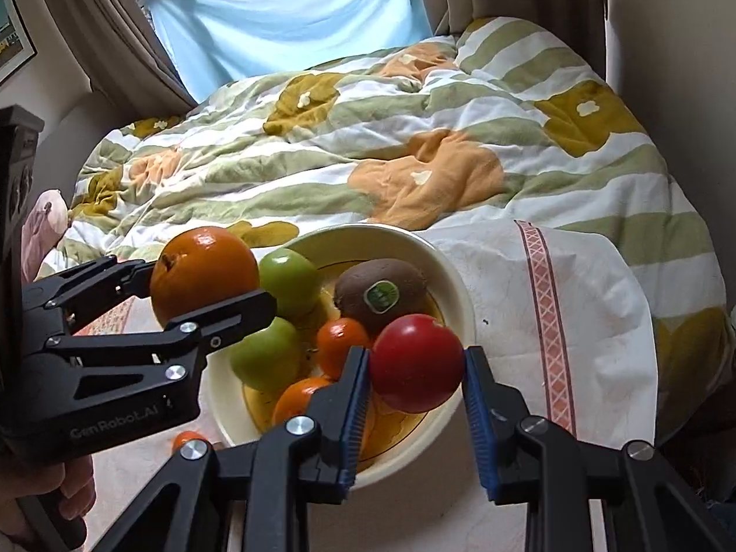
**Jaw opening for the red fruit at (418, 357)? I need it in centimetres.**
Around 3.2 centimetres

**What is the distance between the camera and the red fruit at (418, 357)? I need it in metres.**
Around 0.105 metres

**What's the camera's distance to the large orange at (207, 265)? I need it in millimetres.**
Around 138 millimetres

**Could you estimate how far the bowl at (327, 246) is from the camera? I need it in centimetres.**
Around 28.8 centimetres

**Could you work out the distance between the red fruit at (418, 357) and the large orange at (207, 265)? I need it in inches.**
Around 4.0 inches

